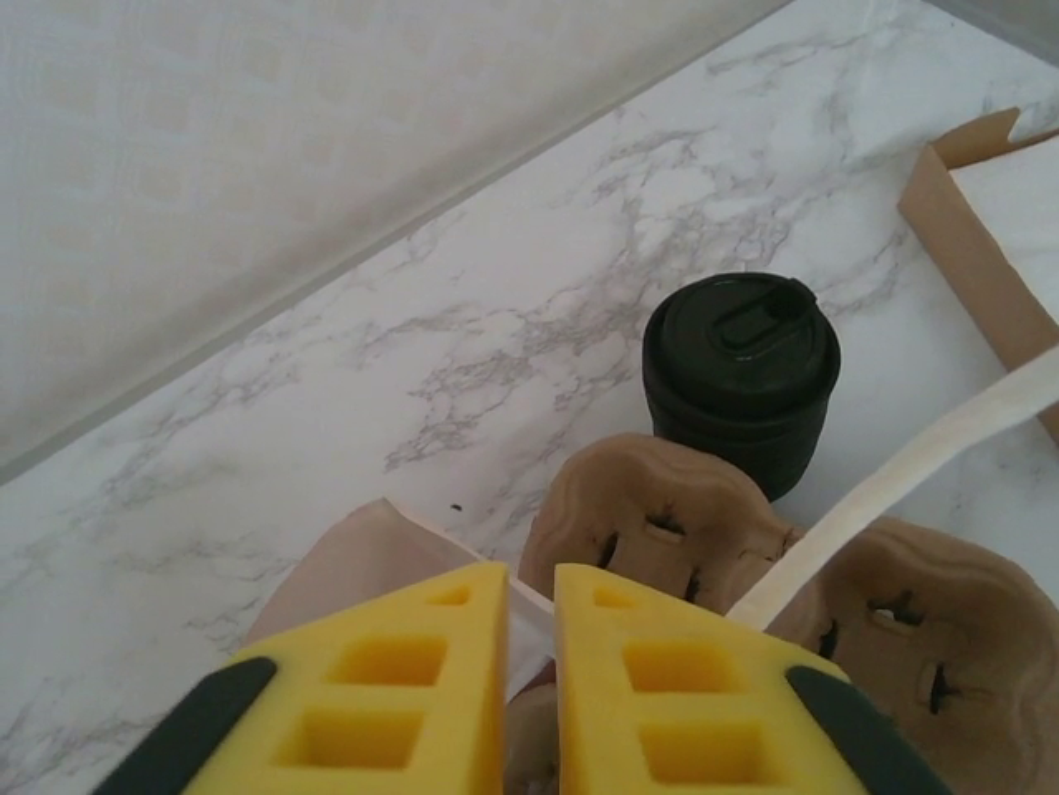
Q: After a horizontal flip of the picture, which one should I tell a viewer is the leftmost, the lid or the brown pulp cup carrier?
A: the brown pulp cup carrier
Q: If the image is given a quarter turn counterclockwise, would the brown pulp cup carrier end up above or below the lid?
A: above
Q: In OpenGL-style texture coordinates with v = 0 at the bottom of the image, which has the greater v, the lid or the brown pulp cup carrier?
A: the lid
